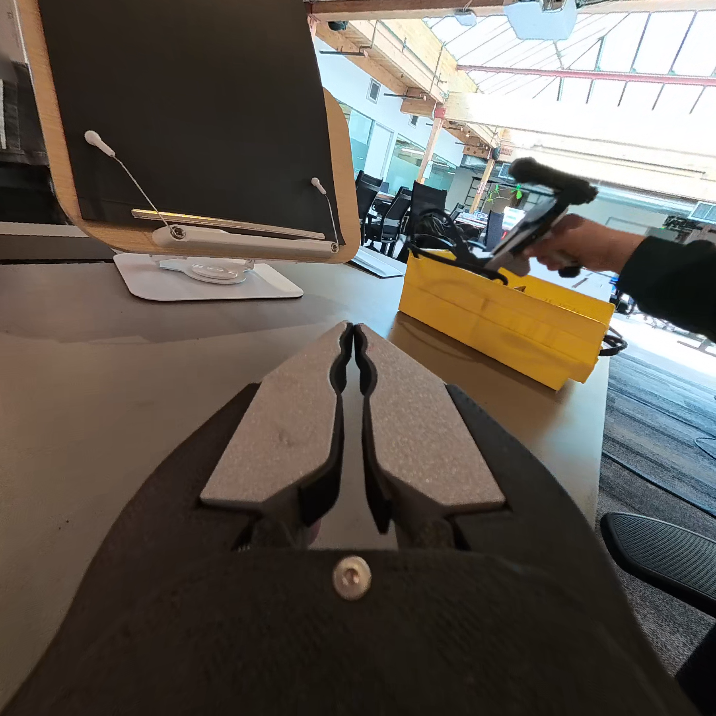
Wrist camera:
How far does point 63,536 sit from the bin near 498,324?
Options: 73cm | 46cm

46cm

Camera-to-bin near 498,324 range?
Options: 44cm | 76cm

44cm

Which one's nearer, point 554,243 or the black board near 189,97?
Options: the black board near 189,97 | point 554,243

the black board near 189,97

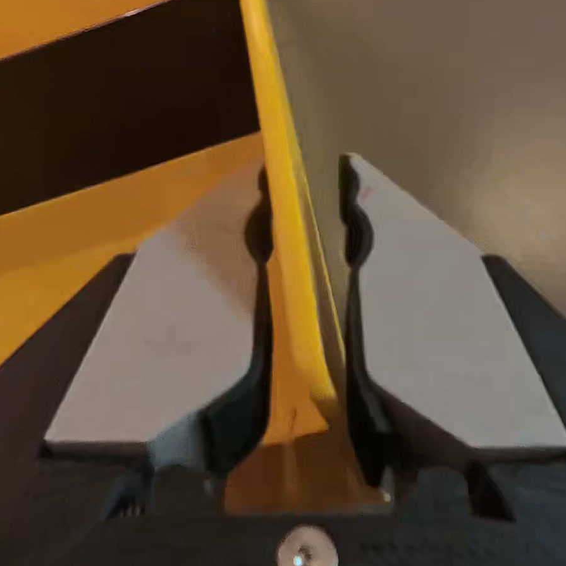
How far does the black divider near 34,116 sit from point 417,460?
Options: 19cm | 84cm | 177cm | 40cm

19cm

Camera-to-black divider near 34,116 range?
Options: 29cm | 13cm | 43cm | 19cm

19cm

Which one's nearer, point 499,523 or point 97,355?
Options: point 97,355 | point 499,523

point 499,523

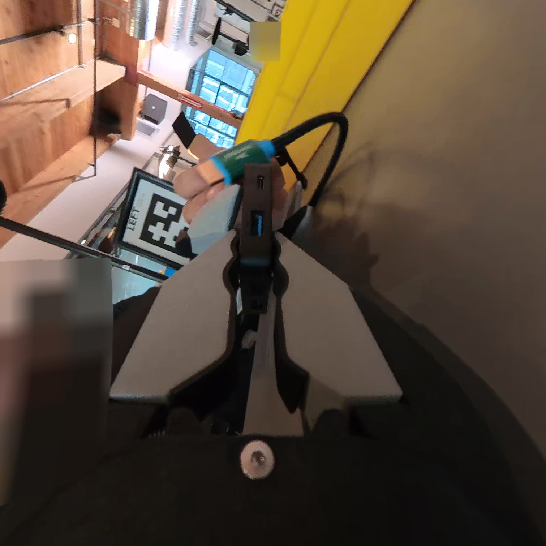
How far does the dark switch near 256,213 sit from point 438,132?
Options: 6cm | 3cm | 12cm | 1cm

12cm

Camera-to-point 62,221 range?
Options: 204cm | 389cm | 107cm

389cm

Which one's nearer, point 78,199 or point 193,455?
Options: point 193,455 | point 78,199

point 193,455

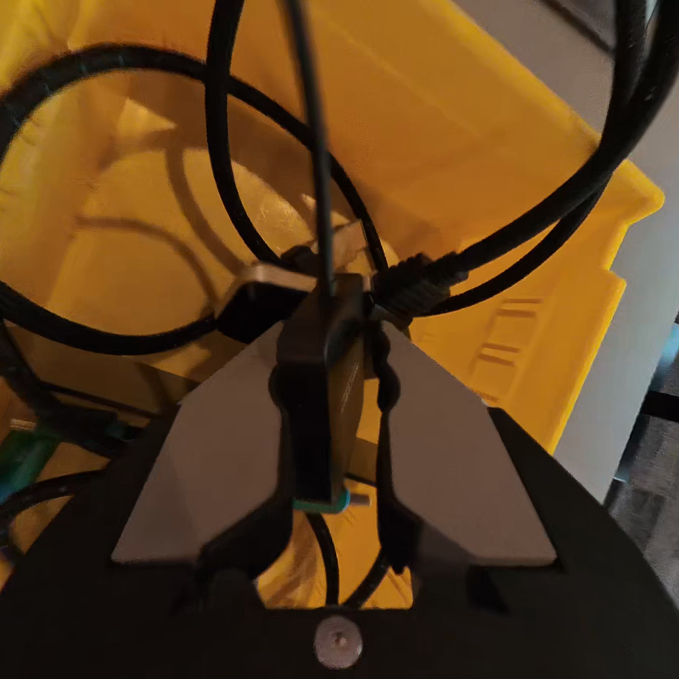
How far does the switch near 312,403 sit from the bin near 428,116?
Options: 7cm | 12cm

12cm

Camera-to-bin near 428,116 range?
Options: 8cm | 59cm | 31cm | 16cm

16cm

Which one's nearer, the switch near 312,403 or point 555,374?
Options: the switch near 312,403 | point 555,374

the switch near 312,403

